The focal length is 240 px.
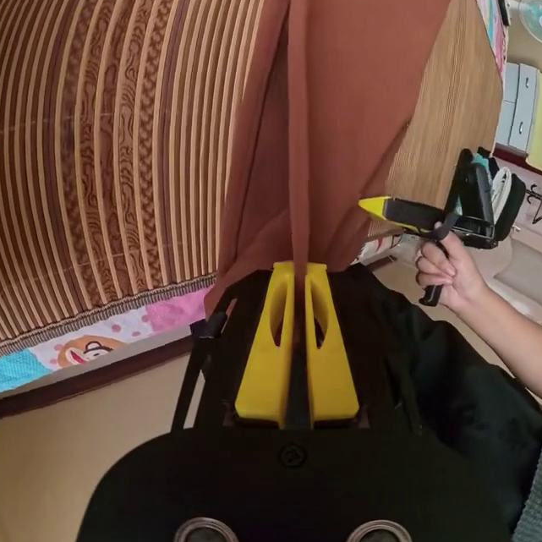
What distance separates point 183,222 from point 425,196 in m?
0.832

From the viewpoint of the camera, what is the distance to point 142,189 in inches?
9.40

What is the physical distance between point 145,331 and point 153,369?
145.6 cm

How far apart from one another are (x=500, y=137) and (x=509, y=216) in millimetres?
1965

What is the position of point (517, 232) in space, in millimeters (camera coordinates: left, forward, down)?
(-3635, 2265, -582)

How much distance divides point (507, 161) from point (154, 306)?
4011mm

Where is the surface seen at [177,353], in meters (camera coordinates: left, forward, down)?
(0.693, 1.614, 0.585)

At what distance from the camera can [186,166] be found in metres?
0.257

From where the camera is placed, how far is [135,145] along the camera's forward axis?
0.692 ft

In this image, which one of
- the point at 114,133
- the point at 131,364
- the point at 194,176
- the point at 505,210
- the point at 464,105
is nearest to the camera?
the point at 114,133

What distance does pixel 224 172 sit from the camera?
0.288 m

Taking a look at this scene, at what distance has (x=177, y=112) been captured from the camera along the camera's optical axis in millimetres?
219

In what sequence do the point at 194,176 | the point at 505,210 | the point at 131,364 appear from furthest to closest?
the point at 131,364, the point at 505,210, the point at 194,176

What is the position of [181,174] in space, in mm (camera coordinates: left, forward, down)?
(108, 258, -111)

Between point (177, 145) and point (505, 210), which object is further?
point (505, 210)

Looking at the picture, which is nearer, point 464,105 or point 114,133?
point 114,133

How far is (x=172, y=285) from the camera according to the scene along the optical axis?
315 millimetres

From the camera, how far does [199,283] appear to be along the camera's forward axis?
34.2 cm

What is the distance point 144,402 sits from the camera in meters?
1.304

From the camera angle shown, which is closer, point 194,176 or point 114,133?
point 114,133

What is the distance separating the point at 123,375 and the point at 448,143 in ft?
7.288

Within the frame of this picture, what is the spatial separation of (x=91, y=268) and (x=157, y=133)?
6.53 inches

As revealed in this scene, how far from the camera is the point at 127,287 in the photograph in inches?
10.85
